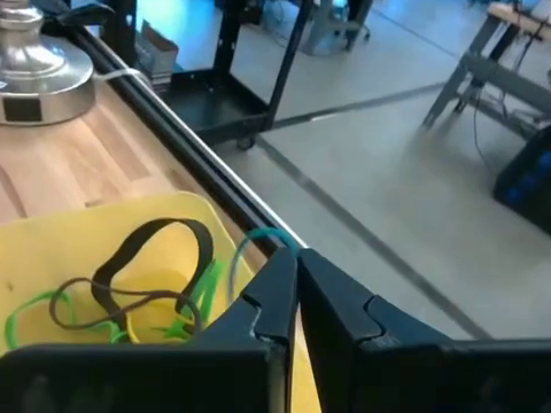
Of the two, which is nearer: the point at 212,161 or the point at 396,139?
the point at 212,161

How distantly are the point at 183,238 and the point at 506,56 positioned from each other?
3.23m

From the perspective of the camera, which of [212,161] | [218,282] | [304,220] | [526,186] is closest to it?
[218,282]

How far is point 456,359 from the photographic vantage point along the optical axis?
3.5 cm

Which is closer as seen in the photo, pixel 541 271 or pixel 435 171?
pixel 541 271

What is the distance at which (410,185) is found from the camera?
2156mm

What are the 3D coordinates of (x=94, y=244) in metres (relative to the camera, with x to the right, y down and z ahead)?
(-0.108, 0.023, 0.219)

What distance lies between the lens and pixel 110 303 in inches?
8.82

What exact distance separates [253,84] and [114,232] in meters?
2.26

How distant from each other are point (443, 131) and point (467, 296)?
1.57 m

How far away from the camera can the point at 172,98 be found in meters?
1.67

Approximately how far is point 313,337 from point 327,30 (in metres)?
3.49

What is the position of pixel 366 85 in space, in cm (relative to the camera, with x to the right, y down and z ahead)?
(74.8, -99.5, 307.0)

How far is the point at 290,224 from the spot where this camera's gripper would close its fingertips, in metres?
1.56

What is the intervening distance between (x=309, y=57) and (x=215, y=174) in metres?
3.12

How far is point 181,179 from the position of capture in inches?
13.46

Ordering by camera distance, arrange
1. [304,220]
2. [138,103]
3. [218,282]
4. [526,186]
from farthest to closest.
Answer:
[526,186] > [304,220] > [138,103] > [218,282]

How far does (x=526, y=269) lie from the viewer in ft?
6.20

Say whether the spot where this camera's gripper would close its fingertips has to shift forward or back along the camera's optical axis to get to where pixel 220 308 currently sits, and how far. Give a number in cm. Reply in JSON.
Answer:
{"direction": "forward", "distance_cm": 10.9}

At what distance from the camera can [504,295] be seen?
5.611 ft

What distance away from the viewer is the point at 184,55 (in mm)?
2093

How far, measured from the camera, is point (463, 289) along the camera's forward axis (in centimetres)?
166.3

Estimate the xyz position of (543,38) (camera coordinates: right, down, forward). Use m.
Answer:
(1.619, -1.016, 2.258)

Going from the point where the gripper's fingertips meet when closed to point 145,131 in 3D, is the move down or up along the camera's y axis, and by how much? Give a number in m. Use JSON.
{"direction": "up", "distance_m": 0.095}

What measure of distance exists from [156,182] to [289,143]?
1.84 metres

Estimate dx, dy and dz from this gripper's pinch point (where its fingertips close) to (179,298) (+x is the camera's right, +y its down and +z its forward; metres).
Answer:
(-0.066, 0.037, 0.113)

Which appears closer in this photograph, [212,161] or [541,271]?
[212,161]
